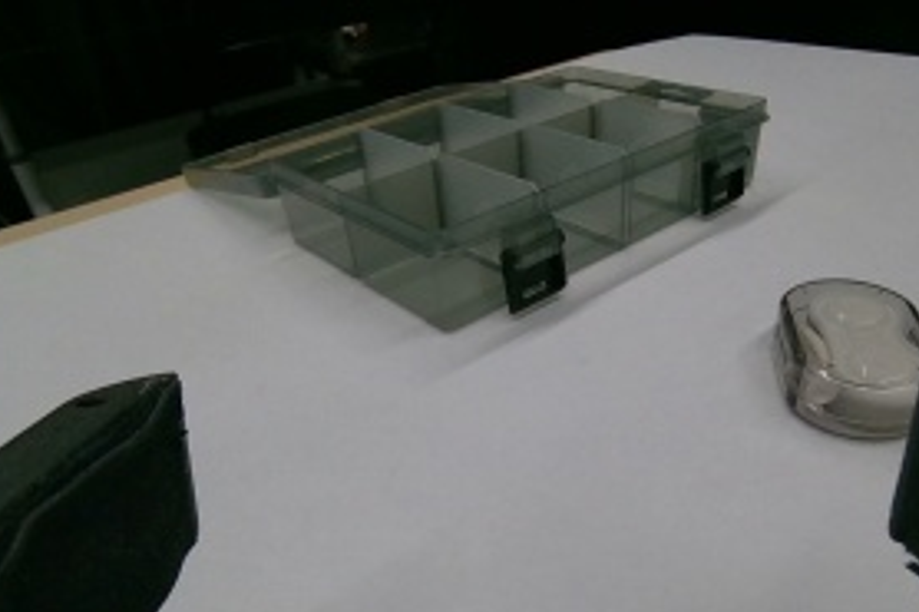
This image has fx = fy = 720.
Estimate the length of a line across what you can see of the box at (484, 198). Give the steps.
Physical size ≈ 21.7 cm
Edge pixels: (306, 247), (765, 122)
Size in pixels = √((765 - 306)² + (247 - 122)²) = 476 px
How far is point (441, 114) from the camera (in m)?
0.367
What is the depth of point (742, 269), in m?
0.288
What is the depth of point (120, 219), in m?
0.390
